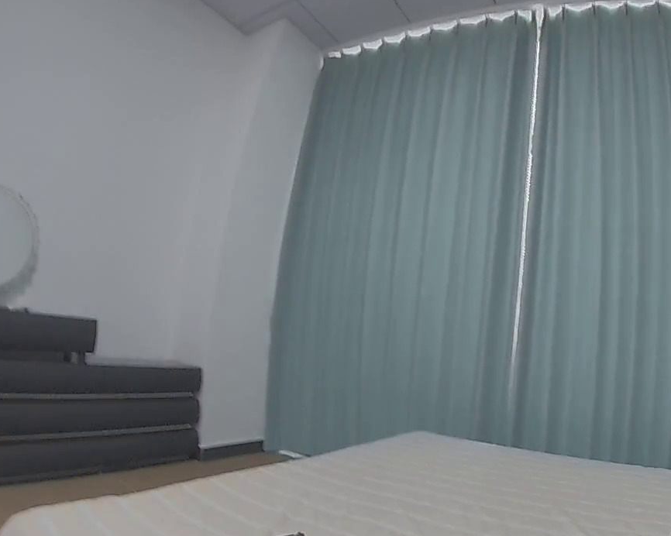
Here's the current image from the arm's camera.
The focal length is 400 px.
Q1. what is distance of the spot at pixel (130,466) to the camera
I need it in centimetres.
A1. 201.2

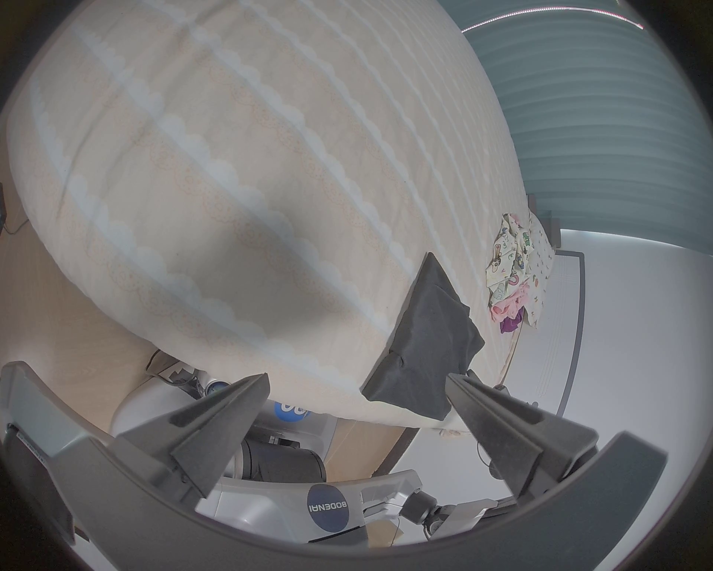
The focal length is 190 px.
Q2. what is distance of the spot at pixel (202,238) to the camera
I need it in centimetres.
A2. 10.4

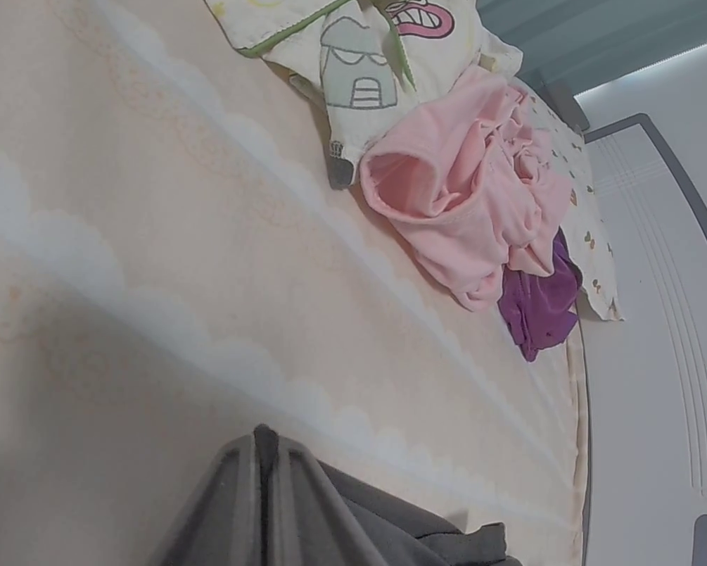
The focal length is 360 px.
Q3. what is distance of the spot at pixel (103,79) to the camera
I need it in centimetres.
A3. 7.9

